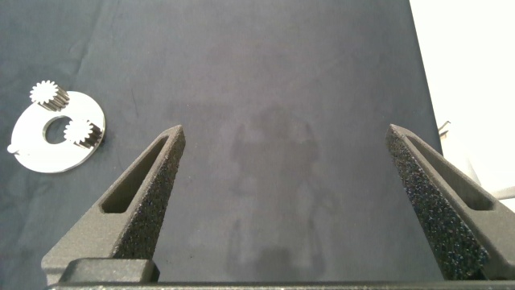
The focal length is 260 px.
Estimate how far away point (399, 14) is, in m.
0.502
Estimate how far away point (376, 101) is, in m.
0.437
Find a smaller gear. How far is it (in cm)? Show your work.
Location: (49, 96)
Edges: (44, 107), (55, 83)
Span in the image = sqrt((55 - 44)^2 + (107 - 83)^2) = 26 px
Actual span: about 4.1 cm
Distance from the camera = focal length * actual span / span in the image = 260 * 4.1 / 26 = 41.0 cm
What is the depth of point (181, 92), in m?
0.445
